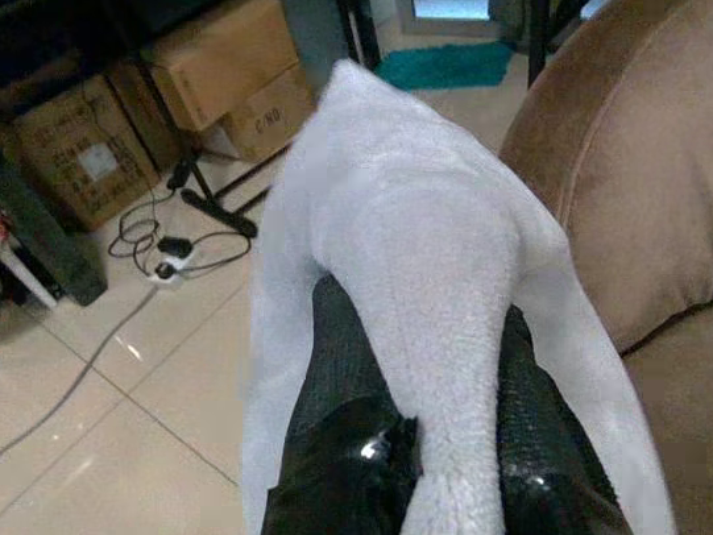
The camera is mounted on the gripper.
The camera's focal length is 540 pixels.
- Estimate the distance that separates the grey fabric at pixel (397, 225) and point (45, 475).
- 1253mm
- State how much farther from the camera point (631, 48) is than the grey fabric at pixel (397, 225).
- 381mm
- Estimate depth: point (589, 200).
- 445mm
